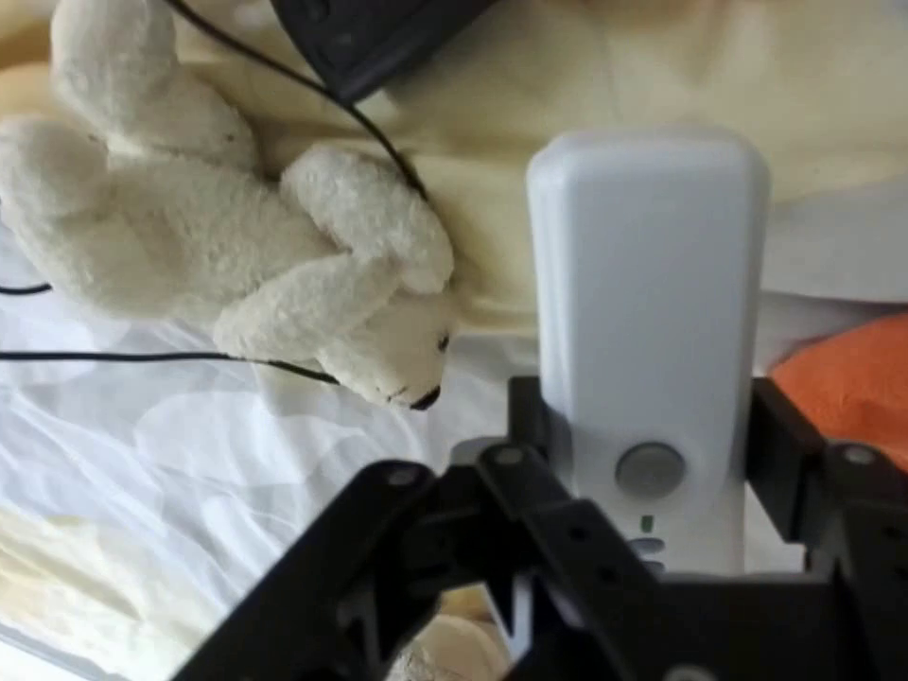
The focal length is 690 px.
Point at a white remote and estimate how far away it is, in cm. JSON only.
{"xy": [647, 197], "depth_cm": 12.1}
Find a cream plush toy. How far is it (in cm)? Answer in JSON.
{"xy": [298, 263], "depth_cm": 25.9}
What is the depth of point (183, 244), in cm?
26.1
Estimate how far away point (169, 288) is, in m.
0.27
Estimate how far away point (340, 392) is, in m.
0.40
